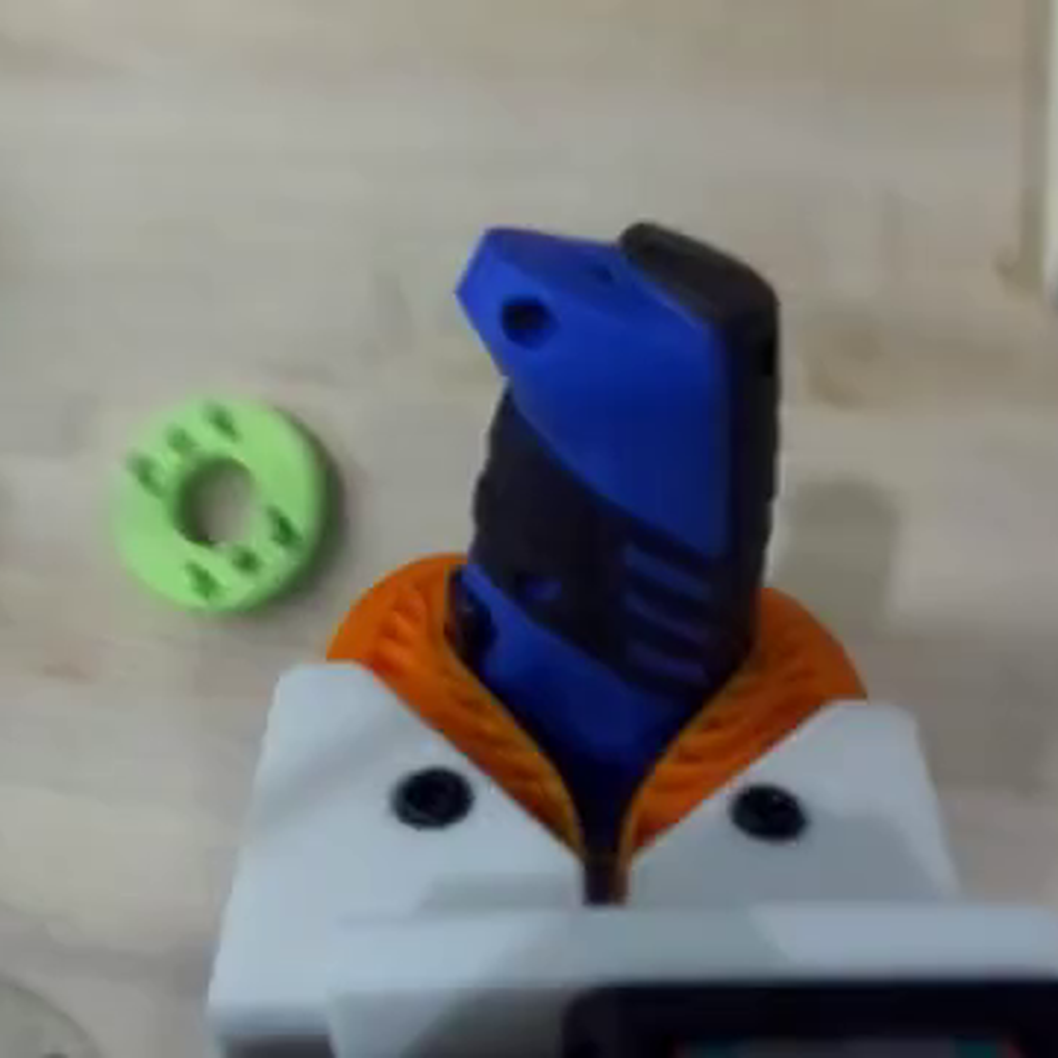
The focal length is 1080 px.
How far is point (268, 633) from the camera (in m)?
0.44
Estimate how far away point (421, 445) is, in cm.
44.6
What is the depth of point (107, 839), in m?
0.44
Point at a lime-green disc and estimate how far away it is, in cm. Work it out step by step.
Pixel: (224, 574)
Edges: (119, 506), (327, 506)
Apparent size = 327 − 119 = 208 px
Real size ≈ 8.8 cm
Distance from the camera = focal length × real size ÷ apparent size = 1080 × 8.8 ÷ 208 = 45.7 cm
